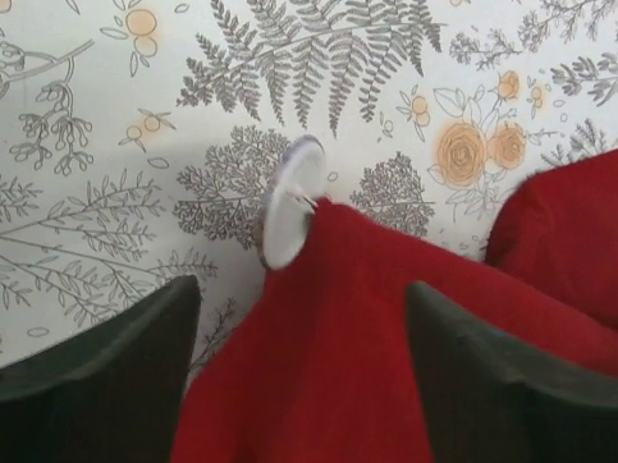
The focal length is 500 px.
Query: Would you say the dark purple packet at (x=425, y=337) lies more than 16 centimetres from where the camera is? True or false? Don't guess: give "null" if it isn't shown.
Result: null
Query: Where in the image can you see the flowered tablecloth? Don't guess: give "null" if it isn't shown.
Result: (x=326, y=35)
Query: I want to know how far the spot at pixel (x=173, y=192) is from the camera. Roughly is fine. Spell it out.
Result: twenty-three centimetres
